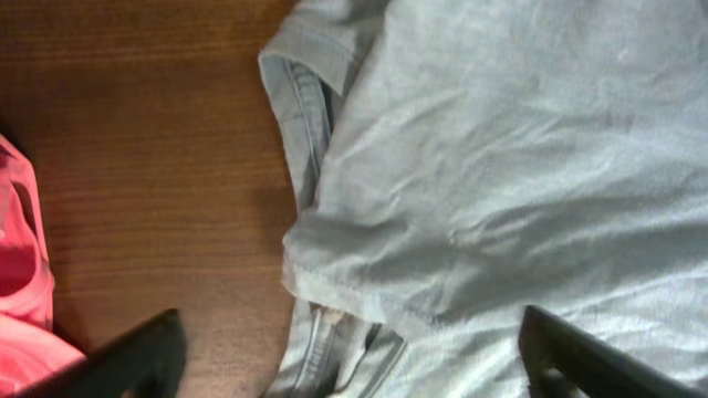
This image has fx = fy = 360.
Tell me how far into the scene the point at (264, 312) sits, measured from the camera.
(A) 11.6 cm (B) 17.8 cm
(B) 17.8 cm
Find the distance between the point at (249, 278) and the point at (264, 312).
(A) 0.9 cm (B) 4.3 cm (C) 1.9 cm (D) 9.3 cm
(C) 1.9 cm
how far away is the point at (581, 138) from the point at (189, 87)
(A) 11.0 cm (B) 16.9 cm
(B) 16.9 cm
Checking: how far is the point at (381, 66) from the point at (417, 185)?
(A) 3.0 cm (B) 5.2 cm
(B) 5.2 cm
